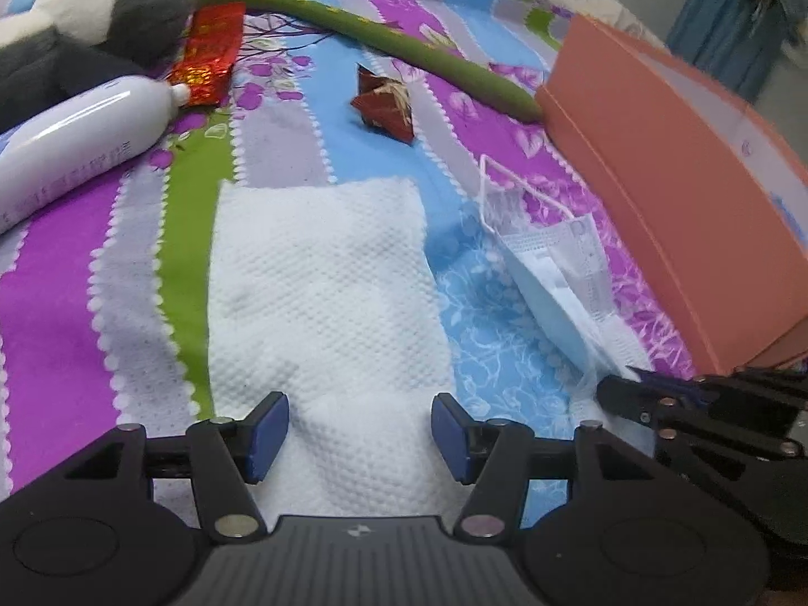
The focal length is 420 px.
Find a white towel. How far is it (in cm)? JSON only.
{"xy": [323, 312], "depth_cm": 18.8}
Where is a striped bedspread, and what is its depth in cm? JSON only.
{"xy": [56, 318], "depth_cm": 15.7}
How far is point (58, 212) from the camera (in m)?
0.209
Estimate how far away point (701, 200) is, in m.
0.183
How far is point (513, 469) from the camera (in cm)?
7.9
